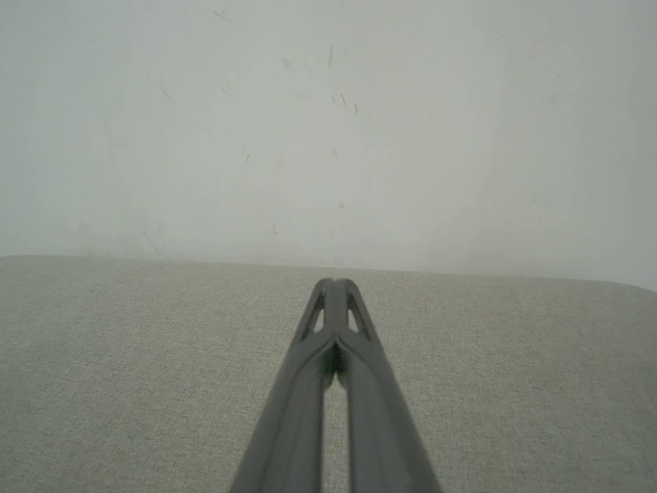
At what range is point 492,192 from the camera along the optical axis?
512mm

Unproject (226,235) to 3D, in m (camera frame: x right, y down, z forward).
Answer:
(-0.194, -0.020, 0.644)

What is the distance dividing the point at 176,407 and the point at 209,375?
0.03m

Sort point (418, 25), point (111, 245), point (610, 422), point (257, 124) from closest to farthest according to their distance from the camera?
point (610, 422), point (418, 25), point (257, 124), point (111, 245)

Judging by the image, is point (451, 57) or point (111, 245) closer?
point (451, 57)

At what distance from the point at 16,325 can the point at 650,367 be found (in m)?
0.62

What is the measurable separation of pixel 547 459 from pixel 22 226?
984 millimetres

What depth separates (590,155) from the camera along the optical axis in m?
0.46

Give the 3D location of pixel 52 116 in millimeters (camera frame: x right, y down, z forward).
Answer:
(-488, -230, 590)

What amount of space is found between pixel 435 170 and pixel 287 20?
296 millimetres

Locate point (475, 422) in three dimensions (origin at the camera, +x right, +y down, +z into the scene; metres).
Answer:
(0.103, 0.124, 0.234)

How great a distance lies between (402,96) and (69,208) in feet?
2.22

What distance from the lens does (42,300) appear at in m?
0.40

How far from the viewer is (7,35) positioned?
1.744 ft

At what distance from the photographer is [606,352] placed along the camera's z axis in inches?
11.59

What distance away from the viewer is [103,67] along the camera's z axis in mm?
531

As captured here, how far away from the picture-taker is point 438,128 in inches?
19.04

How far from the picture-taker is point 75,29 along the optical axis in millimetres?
510

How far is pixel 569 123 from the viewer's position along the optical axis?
447 millimetres

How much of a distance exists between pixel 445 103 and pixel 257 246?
0.40 metres

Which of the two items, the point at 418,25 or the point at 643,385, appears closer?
the point at 643,385

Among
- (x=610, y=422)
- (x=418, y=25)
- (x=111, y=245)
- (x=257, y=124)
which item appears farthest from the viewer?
(x=111, y=245)
